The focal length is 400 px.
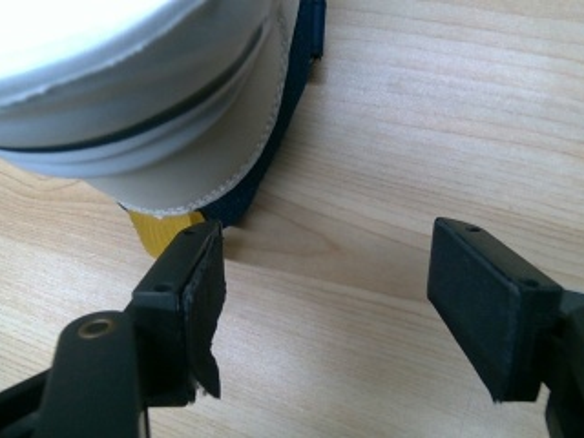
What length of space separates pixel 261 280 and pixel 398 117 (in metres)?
0.084

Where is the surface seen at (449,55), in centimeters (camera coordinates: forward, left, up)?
(15.7, -6.3, 6.5)

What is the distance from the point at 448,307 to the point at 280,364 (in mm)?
81

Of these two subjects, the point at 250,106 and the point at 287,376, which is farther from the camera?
the point at 287,376

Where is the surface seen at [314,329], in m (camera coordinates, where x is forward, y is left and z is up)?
(0.152, -0.009, -0.042)

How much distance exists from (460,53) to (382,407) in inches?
5.50

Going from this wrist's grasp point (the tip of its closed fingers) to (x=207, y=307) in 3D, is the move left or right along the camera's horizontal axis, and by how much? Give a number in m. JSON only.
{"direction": "left", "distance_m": 0.027}

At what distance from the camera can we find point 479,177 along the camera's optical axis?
14.9 centimetres

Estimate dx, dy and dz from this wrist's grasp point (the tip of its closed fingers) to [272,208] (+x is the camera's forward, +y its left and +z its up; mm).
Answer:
(48, 17, 10)

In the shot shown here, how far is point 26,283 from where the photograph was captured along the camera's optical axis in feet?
0.572

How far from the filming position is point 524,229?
0.144m

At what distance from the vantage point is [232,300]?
6.25 inches

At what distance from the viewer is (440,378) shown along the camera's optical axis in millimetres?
143

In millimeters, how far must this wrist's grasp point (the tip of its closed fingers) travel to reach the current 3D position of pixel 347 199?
48

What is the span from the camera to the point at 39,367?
168mm

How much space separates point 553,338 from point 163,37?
78mm

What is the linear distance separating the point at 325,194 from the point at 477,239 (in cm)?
7.8

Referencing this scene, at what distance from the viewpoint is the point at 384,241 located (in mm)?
152

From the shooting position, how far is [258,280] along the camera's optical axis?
0.519 feet

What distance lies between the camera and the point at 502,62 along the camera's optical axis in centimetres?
15.3

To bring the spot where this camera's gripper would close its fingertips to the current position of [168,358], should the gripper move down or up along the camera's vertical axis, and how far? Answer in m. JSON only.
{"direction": "down", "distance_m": 0.018}

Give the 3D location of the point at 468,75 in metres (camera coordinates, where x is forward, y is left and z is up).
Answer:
(0.155, -0.069, 0.056)

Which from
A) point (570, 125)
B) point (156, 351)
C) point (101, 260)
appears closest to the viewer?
point (156, 351)

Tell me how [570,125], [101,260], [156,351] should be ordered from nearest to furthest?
[156,351], [570,125], [101,260]

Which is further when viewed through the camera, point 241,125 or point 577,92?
point 577,92

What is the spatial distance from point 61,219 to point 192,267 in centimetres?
12.8

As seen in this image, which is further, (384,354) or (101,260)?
(101,260)
